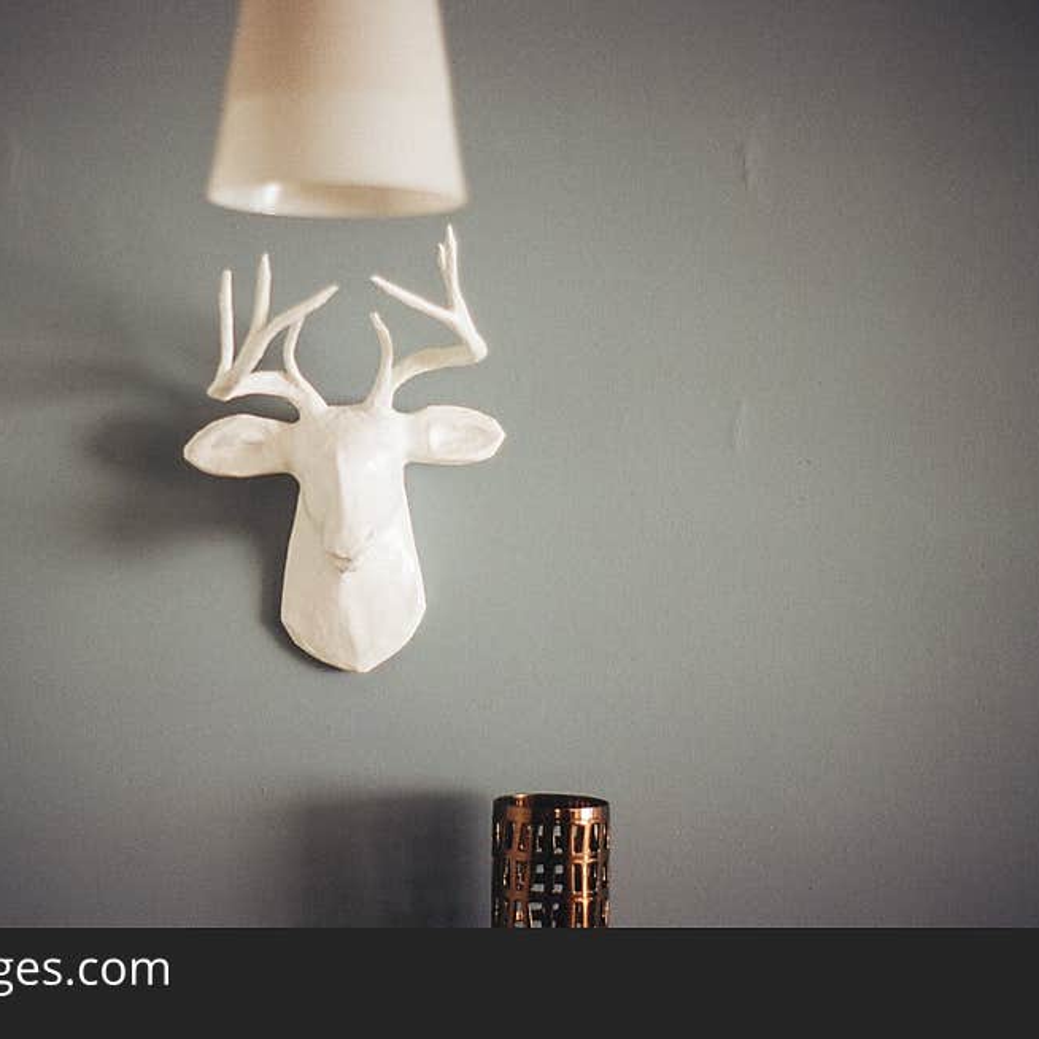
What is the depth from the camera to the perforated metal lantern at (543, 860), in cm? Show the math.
Opposite edges: (550, 793), (550, 928)
Actual size across the line of sight ≈ 21.9 cm
Apparent size = 928 - 793 = 135 px
Focal length ≈ 1660 px
Distance = focal length · actual size / apparent size = 1660 · 21.9 / 135 = 269.3 cm
